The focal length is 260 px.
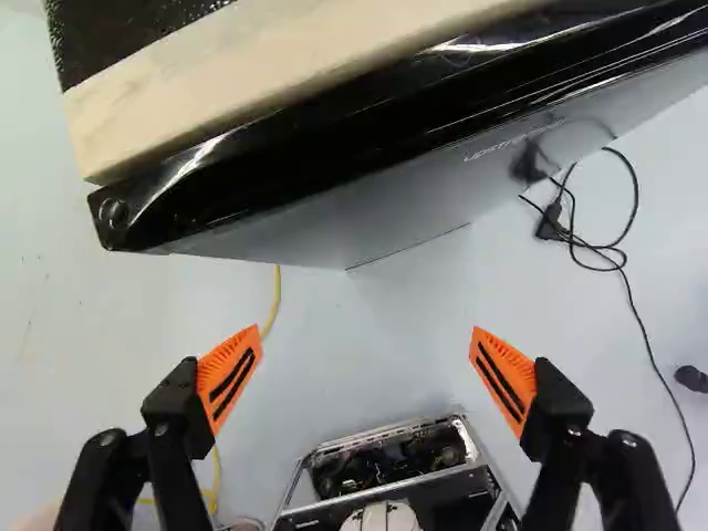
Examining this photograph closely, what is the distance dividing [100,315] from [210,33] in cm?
125.9

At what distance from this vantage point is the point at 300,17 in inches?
4.79

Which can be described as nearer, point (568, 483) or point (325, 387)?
point (568, 483)

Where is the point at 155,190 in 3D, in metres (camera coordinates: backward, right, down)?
(-0.130, -0.104, -0.042)

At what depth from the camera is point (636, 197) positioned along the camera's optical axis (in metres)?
0.873

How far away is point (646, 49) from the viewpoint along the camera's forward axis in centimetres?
13.1

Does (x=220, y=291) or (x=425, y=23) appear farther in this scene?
(x=220, y=291)

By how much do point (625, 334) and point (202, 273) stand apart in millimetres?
1474

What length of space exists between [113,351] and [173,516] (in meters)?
1.253

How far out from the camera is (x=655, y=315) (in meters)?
0.872

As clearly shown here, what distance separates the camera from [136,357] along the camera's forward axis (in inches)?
37.43

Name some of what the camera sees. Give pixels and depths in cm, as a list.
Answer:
- pale strip [256, 77]: 12.4 cm

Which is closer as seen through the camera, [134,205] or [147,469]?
[147,469]

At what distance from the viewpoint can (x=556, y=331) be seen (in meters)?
0.893

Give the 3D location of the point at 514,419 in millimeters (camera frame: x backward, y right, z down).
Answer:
(-128, 73, 70)

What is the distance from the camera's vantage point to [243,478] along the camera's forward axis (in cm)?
94.0

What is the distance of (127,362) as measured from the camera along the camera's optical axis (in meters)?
0.952

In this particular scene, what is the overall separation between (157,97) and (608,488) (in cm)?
26.3
